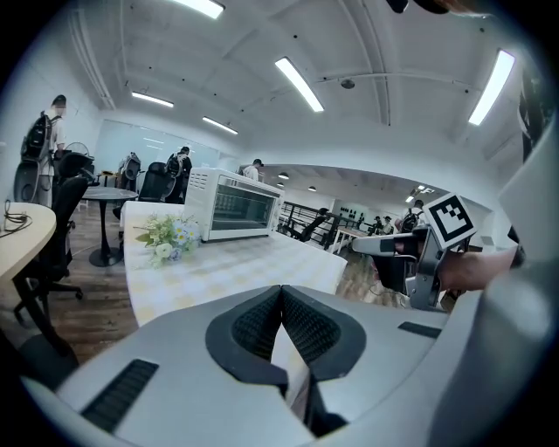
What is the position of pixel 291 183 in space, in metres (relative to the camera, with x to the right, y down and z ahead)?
(0.418, -1.666, 5.684)

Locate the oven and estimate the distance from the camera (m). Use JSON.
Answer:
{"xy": [237, 205], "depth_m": 0.545}

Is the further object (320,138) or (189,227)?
(320,138)

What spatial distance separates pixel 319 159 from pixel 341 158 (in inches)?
24.82

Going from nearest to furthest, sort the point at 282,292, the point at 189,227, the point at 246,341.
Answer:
1. the point at 246,341
2. the point at 282,292
3. the point at 189,227

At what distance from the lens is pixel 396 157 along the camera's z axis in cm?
235.1

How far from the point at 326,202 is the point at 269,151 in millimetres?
2903

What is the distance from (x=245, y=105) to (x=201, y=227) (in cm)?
484.0

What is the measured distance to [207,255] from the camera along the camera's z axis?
40.2cm

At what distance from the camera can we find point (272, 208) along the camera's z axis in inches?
28.40

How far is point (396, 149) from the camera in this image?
233.0 cm

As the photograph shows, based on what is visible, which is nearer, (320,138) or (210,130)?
(320,138)

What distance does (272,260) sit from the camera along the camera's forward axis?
504 millimetres

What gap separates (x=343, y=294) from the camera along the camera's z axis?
1.748 metres

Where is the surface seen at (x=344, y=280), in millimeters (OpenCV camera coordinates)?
(1144, 1085, 2160)

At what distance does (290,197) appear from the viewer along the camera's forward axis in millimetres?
5763

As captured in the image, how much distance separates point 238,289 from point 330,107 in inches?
166.15

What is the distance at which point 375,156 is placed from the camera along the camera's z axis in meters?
2.658
